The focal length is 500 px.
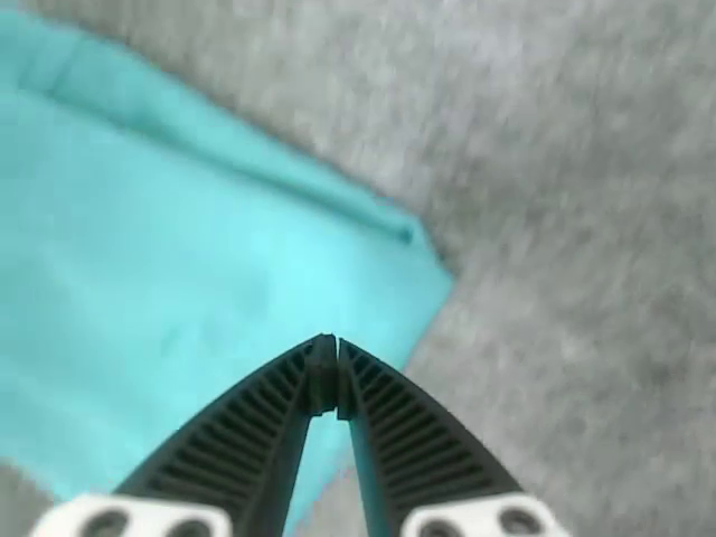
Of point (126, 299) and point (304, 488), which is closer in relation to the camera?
point (126, 299)

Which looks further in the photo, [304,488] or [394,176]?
[304,488]

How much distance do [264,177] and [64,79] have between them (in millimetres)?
73

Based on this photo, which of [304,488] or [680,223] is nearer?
[680,223]

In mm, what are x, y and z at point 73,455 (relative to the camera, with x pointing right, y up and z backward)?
(-108, -68, -185)

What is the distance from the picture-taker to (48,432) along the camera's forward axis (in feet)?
0.608

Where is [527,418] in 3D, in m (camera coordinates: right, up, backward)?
(0.059, -0.056, -0.188)

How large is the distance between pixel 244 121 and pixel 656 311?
15.7 cm

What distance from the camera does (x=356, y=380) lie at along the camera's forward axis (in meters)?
0.108

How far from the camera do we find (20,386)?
18.2cm

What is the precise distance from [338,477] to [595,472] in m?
0.097

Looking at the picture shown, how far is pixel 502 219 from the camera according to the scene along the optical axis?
0.571 feet

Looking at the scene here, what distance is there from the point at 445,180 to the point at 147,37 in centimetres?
10.9

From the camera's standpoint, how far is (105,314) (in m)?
0.174

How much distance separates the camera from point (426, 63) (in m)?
0.165

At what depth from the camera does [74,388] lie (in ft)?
0.591

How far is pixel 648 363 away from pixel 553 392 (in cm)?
3.5

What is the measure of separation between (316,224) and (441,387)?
0.248 feet

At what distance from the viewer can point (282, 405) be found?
10.2cm

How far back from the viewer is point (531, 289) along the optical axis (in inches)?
7.02

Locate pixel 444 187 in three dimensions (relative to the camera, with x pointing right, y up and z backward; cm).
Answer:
(2.6, 2.8, -17.2)
